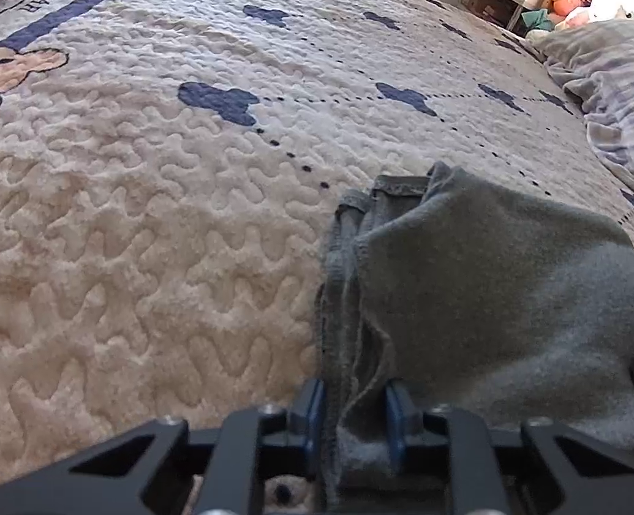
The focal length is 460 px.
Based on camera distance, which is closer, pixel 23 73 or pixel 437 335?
pixel 437 335

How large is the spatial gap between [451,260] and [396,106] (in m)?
0.253

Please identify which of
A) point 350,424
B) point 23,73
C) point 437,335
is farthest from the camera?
point 23,73

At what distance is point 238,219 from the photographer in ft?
0.698

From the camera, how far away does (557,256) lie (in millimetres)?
208

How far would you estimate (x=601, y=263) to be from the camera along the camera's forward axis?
21.1cm

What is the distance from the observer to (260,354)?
0.169 meters

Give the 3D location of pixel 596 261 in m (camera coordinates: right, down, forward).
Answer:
(0.149, 0.000, 0.212)

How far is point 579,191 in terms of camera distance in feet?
1.309

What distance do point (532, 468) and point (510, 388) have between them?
0.270ft

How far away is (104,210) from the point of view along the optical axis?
7.46 inches

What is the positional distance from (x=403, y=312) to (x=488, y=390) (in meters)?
0.043

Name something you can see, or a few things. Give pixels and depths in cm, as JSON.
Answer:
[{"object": "soft grey fleece garment", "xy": [487, 289], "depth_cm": 18.3}, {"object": "cream quilted bedspread", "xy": [113, 248], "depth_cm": 17.8}]

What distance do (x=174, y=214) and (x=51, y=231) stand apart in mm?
57

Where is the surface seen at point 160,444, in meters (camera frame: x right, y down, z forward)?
(-0.031, 0.036, 0.081)

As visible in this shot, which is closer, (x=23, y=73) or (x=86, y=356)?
(x=86, y=356)

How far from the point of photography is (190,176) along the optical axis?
0.733ft

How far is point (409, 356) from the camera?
158 mm
